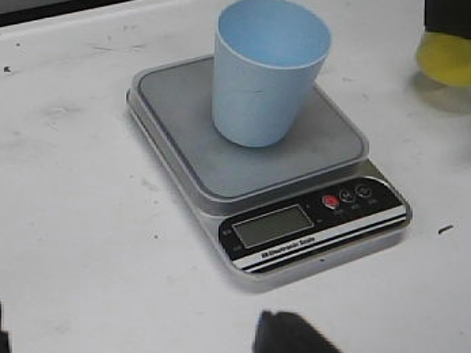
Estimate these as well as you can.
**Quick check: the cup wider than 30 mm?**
Yes.

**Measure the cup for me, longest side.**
100 mm.

